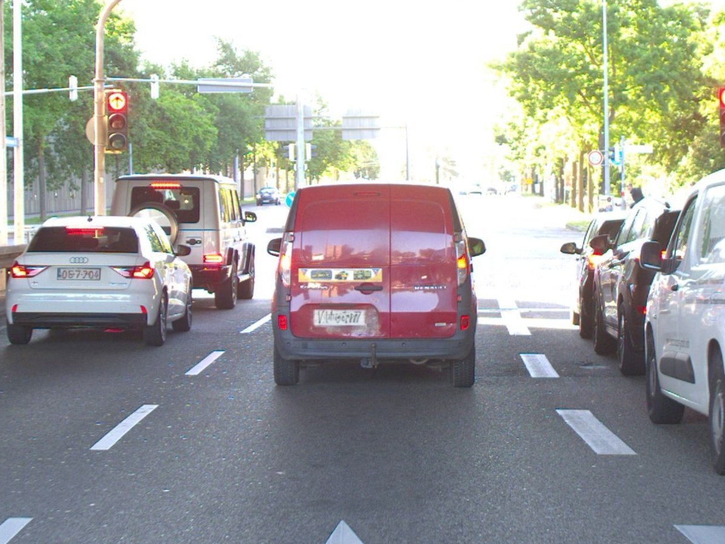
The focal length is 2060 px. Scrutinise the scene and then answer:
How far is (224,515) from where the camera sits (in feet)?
34.7

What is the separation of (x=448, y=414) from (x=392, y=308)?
5.45 feet

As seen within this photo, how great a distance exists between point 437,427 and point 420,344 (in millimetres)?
2477

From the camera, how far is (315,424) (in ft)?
49.5

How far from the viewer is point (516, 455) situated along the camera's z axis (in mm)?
13286

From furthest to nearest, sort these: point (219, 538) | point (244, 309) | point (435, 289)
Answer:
1. point (244, 309)
2. point (435, 289)
3. point (219, 538)

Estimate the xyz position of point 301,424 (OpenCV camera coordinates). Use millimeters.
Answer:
(-445, 1103, 15067)

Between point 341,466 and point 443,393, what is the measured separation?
5.28m

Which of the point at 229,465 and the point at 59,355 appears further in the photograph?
the point at 59,355

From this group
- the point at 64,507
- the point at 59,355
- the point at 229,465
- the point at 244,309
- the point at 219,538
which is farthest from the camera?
the point at 244,309

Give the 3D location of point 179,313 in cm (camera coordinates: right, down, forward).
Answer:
(-201, 45, 2270)

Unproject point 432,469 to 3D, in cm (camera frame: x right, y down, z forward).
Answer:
(42, 118, 1249)

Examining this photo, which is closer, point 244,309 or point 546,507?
point 546,507

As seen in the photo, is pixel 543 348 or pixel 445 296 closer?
pixel 445 296

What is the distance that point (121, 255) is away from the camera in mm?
22299

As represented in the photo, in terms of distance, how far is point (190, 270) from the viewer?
78.1 feet

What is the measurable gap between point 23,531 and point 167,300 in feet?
40.9

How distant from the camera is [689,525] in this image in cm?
1042

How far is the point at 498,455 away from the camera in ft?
43.7

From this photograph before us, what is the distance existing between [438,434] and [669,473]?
2.40m

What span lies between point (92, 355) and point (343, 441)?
332 inches

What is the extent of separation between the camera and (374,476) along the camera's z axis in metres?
12.2

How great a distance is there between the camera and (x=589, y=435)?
47.5ft
